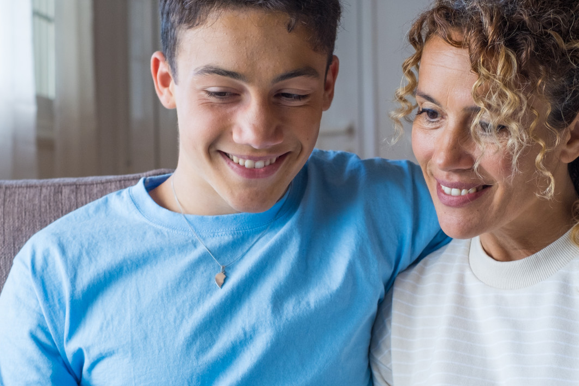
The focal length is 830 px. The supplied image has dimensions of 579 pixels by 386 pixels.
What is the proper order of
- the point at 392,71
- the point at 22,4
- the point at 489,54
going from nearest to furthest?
1. the point at 489,54
2. the point at 22,4
3. the point at 392,71

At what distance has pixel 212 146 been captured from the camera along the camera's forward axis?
3.63 ft

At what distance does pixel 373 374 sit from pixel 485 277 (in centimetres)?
22

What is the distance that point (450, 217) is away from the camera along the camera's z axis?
3.40 feet

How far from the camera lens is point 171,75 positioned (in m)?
1.17

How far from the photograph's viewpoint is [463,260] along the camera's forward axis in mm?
1125

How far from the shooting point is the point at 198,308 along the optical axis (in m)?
1.11

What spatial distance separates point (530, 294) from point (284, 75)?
1.36ft

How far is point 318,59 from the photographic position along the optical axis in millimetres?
1108

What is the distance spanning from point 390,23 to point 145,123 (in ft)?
4.44

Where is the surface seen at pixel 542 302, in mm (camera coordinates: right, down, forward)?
(311, 134, 1009)

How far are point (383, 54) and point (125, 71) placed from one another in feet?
4.35

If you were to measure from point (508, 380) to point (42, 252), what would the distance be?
25.1 inches

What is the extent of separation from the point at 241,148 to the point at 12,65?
7.22ft

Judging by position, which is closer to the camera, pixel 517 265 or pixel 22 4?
pixel 517 265

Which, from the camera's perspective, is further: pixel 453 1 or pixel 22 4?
pixel 22 4

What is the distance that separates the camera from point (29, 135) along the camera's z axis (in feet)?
10.3

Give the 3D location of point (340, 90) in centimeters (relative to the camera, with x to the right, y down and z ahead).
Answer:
(26, -52, 425)

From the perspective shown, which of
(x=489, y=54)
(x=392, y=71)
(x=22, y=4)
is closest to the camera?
(x=489, y=54)

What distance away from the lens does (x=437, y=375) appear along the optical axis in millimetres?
1046

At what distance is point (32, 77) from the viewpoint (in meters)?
3.17

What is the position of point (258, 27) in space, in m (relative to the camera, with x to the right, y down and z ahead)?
(-0.04, -0.21, 1.07)

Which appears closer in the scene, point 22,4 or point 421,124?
point 421,124
